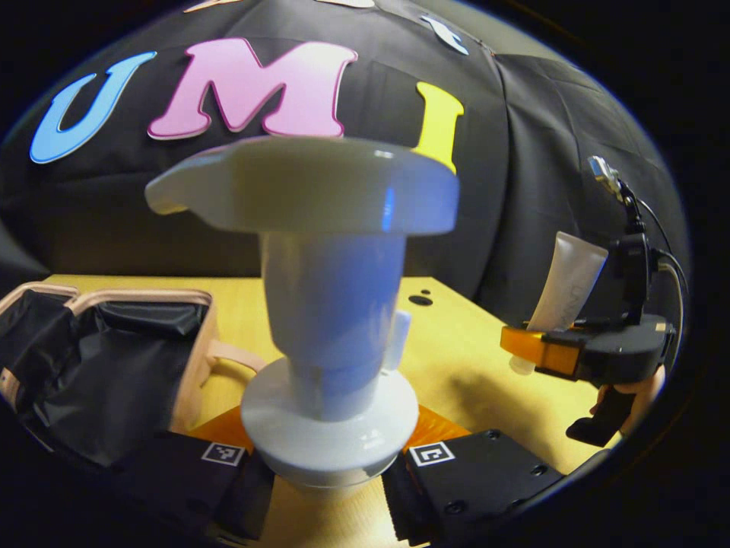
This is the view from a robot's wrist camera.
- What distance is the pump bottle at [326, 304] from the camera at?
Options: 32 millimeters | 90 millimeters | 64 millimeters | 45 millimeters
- 45 millimeters
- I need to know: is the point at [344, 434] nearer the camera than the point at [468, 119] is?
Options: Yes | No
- Yes
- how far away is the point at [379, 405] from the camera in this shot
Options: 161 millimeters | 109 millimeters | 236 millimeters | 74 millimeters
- 74 millimeters
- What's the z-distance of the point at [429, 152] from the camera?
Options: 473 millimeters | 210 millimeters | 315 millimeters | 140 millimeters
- 473 millimeters
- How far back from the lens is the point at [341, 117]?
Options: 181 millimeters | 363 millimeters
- 363 millimeters
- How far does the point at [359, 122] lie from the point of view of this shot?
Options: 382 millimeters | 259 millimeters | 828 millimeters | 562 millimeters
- 382 millimeters
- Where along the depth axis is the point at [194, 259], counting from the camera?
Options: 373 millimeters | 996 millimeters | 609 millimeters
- 373 millimeters
